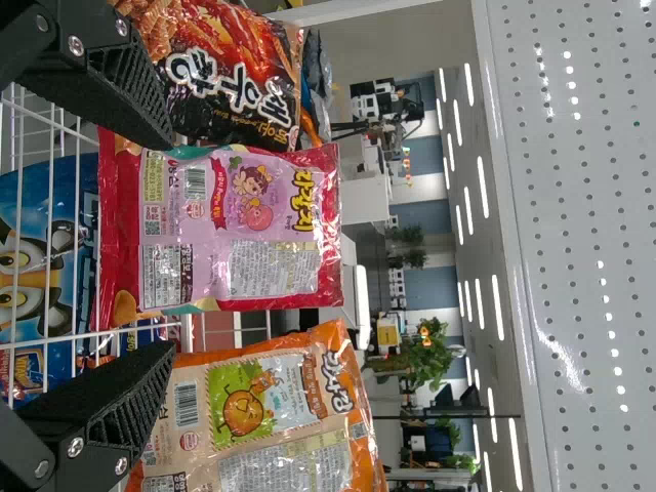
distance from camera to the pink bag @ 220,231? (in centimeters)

36.1 centimeters.

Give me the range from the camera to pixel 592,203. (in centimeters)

37.6 centimeters.

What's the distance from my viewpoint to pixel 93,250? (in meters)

0.409 meters.

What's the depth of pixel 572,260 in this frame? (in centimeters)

37.4 centimeters.

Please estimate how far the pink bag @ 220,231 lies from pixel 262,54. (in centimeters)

19.1 centimeters.

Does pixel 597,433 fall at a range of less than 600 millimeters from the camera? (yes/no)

Yes.

